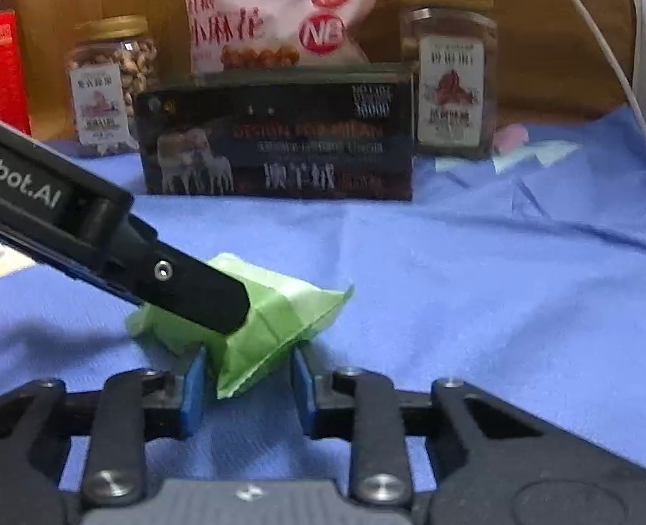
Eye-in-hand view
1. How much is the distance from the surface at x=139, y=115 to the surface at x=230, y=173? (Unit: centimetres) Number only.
8.4
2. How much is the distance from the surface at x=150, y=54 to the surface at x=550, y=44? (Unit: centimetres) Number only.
45.8
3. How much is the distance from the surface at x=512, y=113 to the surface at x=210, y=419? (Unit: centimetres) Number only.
47.3
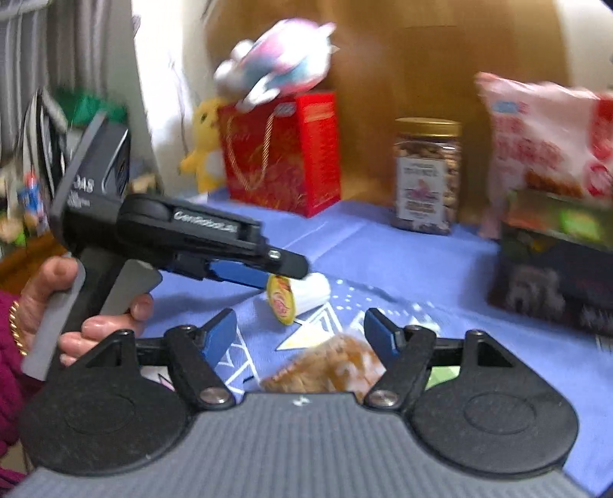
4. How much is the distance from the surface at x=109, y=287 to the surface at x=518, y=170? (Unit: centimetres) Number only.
44.0
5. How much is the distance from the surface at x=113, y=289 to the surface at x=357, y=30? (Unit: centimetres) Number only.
50.3
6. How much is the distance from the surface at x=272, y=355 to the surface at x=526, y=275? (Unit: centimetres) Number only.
22.7
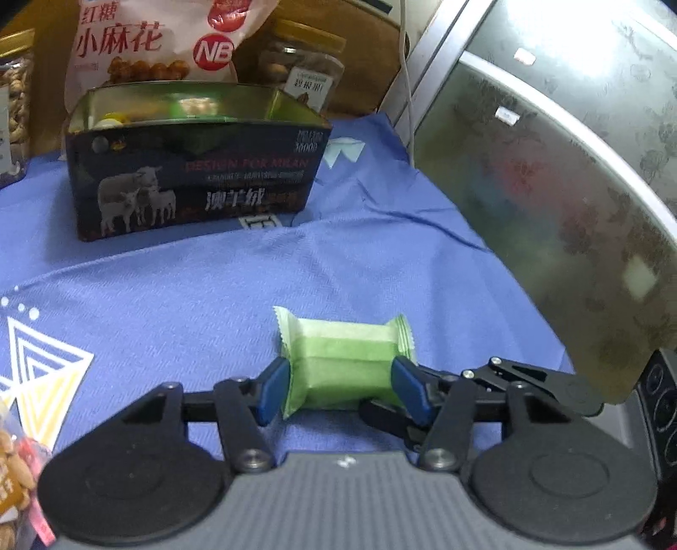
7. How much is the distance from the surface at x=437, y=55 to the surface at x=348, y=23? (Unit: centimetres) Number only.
19.7
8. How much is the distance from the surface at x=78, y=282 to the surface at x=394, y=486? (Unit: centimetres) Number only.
19.7
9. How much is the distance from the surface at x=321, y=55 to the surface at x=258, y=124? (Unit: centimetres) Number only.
18.2
